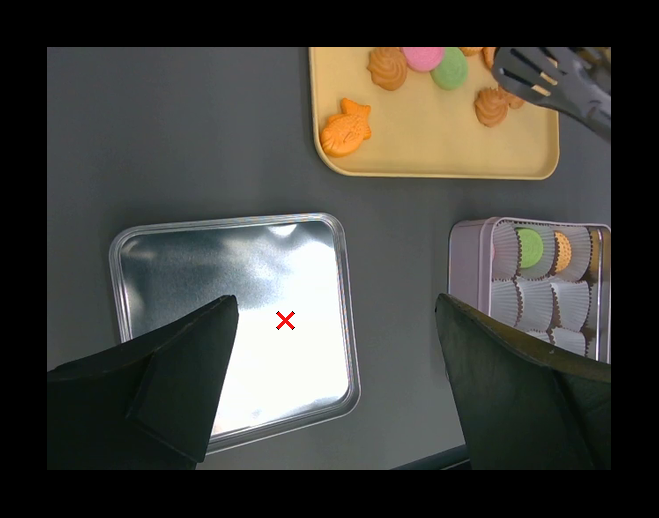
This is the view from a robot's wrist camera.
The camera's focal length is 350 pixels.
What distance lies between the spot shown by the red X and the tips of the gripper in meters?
0.163 meters.
